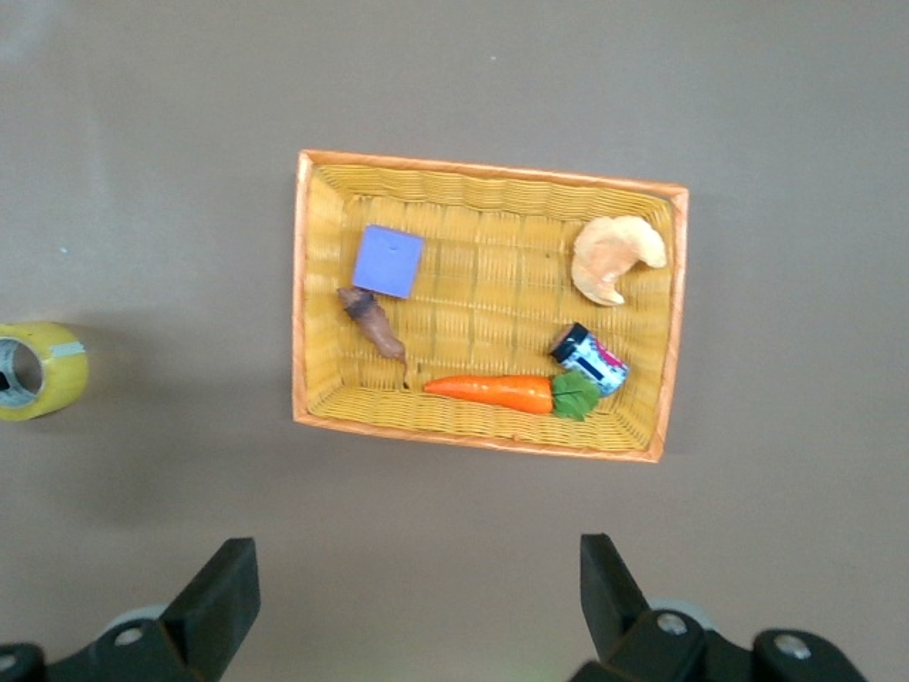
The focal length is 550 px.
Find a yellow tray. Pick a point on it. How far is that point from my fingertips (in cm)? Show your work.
Where the fingertips would meet: pixel (421, 543), depth ~ 16.4 cm
Yellow tray: pixel (493, 297), depth ~ 62.0 cm
Forward = object depth - fingertip depth = 62.0 - 16.4 = 45.6 cm
Right of the fingertips ~ 5.1 cm
Down from the fingertips ~ -11.1 cm
Straight-line distance = sqrt(forward**2 + right**2 + down**2) = sqrt(45.6**2 + 5.1**2 + (-11.1)**2) = 47.2 cm
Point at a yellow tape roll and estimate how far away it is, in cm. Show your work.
Location: (51, 341)
Opposite edges: (44, 323), (44, 414)
Size in the image = 414 - 323 = 91 px
Physical size ~ 10.4 cm
Distance from the camera = focal length * physical size / size in the image = 550 * 10.4 / 91 = 62.9 cm
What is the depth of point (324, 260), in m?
0.592
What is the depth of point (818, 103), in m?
0.585
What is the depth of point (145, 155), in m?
0.622
